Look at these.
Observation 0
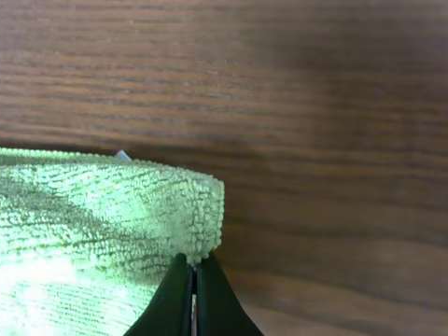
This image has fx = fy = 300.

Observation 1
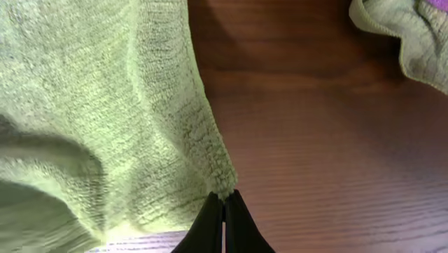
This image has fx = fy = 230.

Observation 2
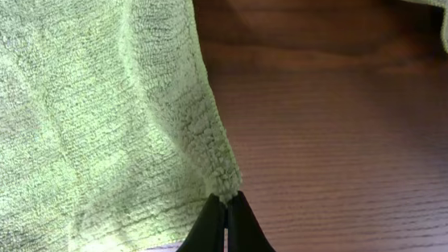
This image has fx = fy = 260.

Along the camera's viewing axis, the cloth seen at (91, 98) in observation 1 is 7 inches out.
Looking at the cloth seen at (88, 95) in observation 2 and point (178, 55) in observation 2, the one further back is the cloth seen at (88, 95) in observation 2.
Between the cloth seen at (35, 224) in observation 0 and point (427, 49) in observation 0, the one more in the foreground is the cloth seen at (35, 224) in observation 0.
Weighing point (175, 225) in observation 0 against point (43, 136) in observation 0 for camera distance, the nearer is point (175, 225) in observation 0.
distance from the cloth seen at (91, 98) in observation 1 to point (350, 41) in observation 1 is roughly 10 inches
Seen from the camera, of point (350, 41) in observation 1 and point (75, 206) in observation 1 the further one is point (350, 41) in observation 1.
